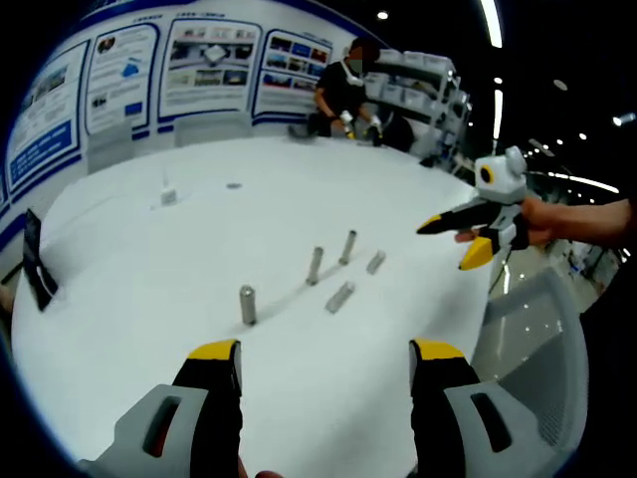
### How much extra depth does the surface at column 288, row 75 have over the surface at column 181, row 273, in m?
1.558 meters

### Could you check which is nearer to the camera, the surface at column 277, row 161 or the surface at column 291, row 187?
The surface at column 291, row 187

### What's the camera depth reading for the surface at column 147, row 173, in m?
0.483 meters

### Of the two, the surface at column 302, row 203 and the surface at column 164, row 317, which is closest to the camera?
The surface at column 164, row 317

